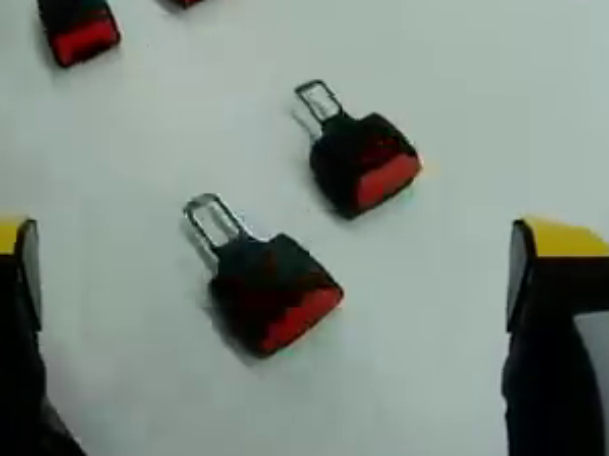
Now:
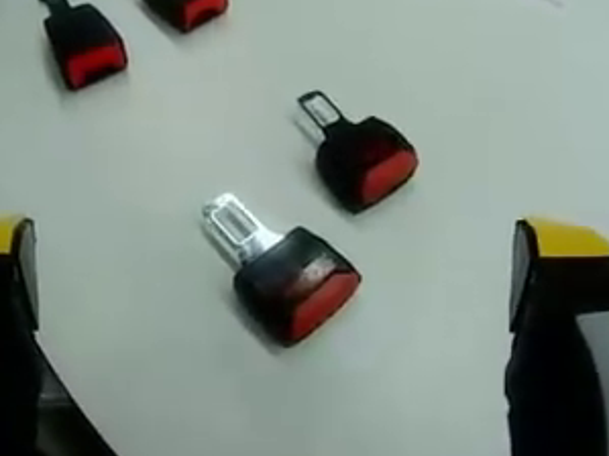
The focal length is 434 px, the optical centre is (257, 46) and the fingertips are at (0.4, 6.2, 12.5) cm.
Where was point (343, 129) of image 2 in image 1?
[341, 125]
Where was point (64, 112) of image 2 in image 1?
[55, 91]
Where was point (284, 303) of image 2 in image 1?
[259, 314]
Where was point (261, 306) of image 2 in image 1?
[237, 316]
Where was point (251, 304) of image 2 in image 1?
[227, 313]
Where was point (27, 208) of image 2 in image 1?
[20, 202]
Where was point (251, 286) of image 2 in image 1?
[227, 294]
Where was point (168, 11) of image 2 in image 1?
out of view
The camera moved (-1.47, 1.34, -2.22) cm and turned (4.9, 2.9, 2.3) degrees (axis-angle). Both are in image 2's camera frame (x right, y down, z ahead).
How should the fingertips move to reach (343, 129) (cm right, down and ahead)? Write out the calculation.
Match in image 1: (341, 125)
Lens distortion: small
Without the rotation = (341, 125) rotated by (-4.9, -2.9, -2.3) degrees = (324, 160)
Parallax in y = 160 − 129 = 31 px
Pixels from centre = 160 − 46 = 114 px
Depth = (focal length × move down − pixels from centre × move ahead) ÷ parallax = (434 × 1.34 − 114 × (-2.22)) ÷ 31 = (581.56 − (-253.08)) ÷ 31 = 834.64 ÷ 31 = 26.9 cm
Right of the camera ≈ 5.5 cm
Down from the camera ≈ 5.3 cm
From the fingertips = (right, down, depth) − fingertips = (5.5, 5.3, 26.9) − (0.4, 6.2, 12.5) = (5.1, -0.9, 14.4) cm
Between the fingers? no
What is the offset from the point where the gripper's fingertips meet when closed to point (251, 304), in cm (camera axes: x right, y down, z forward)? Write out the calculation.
Match in image 1: (227, 313)
Lens distortion: large, but it mostly cancels out here
Without the rotation = (227, 313) rotated by (-4.9, -2.9, -2.3) degrees = (215, 370)
Parallax in y = 370 − 304 = 66 px
Pixels from centre = 370 − 46 = 324 px
Depth = (focal length × move down − pixels from centre × move ahead) ÷ parallax = (434 × 1.34 − 324 × (-2.22)) ÷ 66 = (581.56 − (-719.28)) ÷ 66 = 1300.84 ÷ 66 = 19.7 cm
Right of the camera ≈ -0.3 cm
Down from the camera ≈ 13.4 cm
From the fingertips = (right, down, depth) − fingertips = (-0.3, 13.4, 19.7) − (0.4, 6.2, 12.5) = (-0.7, 7.2, 7.2) cm
Between the fingers? no
